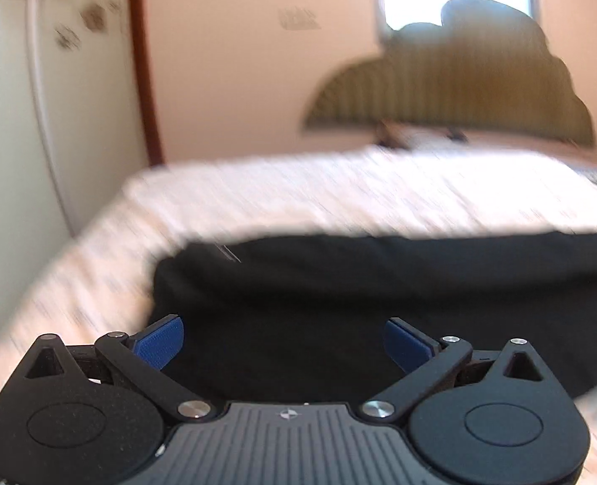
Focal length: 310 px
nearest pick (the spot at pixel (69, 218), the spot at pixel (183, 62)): The spot at pixel (69, 218).
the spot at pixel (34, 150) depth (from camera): 579 millimeters.
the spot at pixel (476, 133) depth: 1257 millimeters.
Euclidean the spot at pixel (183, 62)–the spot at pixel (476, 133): 1447 millimeters.
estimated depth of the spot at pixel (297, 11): 1137 millimeters.
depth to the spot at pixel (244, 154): 1500 millimeters.
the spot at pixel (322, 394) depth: 212 millimeters.
